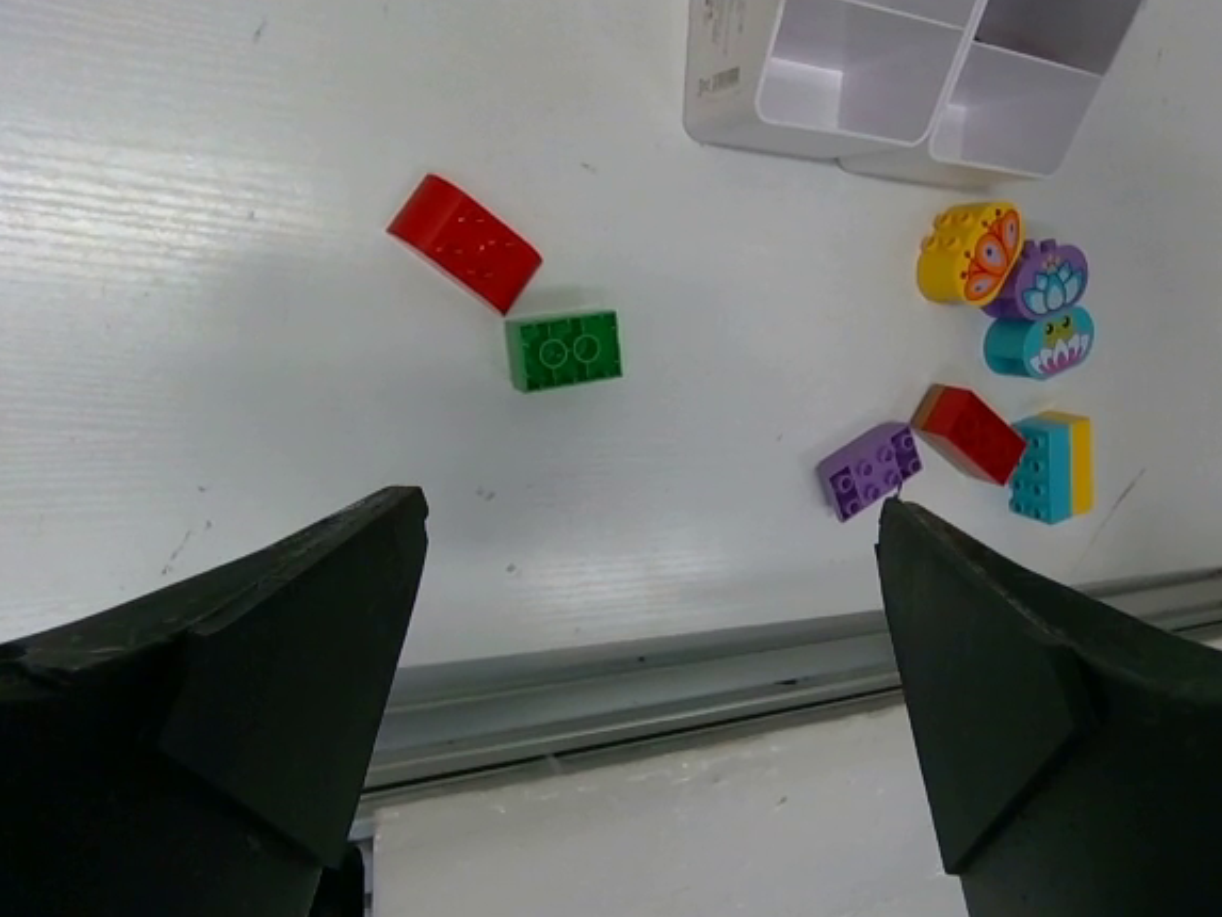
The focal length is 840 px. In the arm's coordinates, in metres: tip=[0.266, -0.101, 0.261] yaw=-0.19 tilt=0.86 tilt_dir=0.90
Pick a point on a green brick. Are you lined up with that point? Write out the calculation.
Green brick: at (555, 348)
Going straight down, the gripper lands at: (401, 385)
Gap right in the picture ~ 0.064 m
Gap up in the picture ~ 0.015 m
Picture right, in the arm's axes = (cos(yaw), sin(yaw)) = (cos(-0.19), sin(-0.19)) = (0.982, -0.189)
Picture up, in the arm's axes = (-sin(yaw), cos(yaw)) = (0.189, 0.982)
Move = gap right * picture right + gap up * picture up = 0.064 * (0.982, -0.189) + 0.015 * (0.189, 0.982) = (0.066, 0.003) m
Target = tip + move = (0.266, -0.101) + (0.066, 0.003) = (0.332, -0.098) m
Length of the move = sqrt(0.066**2 + 0.003**2) = 0.066 m
Lined up (within 0.02 m)? 0.066 >= 0.02, so no
